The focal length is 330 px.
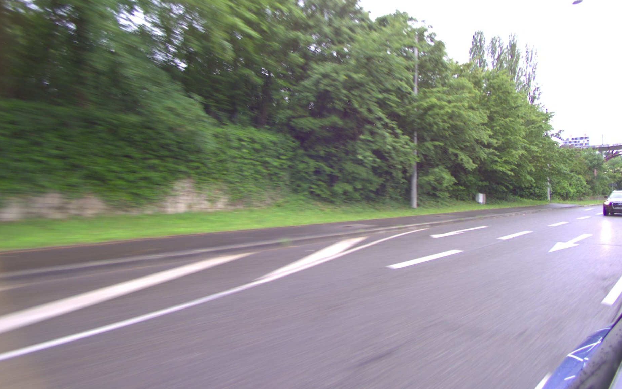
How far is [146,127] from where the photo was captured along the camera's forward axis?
13.6m

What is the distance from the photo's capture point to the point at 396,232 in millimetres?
11801

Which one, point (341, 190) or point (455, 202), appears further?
point (455, 202)

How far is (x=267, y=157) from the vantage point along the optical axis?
17041mm

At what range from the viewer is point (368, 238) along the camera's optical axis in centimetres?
1035

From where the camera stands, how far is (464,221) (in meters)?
16.1

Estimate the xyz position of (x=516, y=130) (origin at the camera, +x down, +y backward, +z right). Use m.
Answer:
(-5.10, -27.54, 16.93)

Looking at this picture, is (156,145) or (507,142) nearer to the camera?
(156,145)

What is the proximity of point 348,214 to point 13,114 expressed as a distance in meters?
13.2

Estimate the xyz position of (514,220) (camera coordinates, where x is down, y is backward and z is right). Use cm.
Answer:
(122, -1637, 994)

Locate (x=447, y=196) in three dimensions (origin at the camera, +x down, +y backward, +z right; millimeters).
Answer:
(152, -27401, 11219)

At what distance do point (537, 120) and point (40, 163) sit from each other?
40587mm

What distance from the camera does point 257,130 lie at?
18.1 metres

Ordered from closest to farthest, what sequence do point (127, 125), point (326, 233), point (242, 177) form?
1. point (326, 233)
2. point (127, 125)
3. point (242, 177)

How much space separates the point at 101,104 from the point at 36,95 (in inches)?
100

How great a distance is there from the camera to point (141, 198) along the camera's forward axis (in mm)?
13495

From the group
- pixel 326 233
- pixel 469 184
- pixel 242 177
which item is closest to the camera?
pixel 326 233

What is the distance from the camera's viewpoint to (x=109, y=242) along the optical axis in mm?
8369

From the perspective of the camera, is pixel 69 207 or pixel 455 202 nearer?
pixel 69 207

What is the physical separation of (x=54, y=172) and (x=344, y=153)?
13.2 m

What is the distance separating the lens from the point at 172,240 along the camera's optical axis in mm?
8607

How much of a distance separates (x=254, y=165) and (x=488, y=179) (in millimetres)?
26437

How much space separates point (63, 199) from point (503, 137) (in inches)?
1140
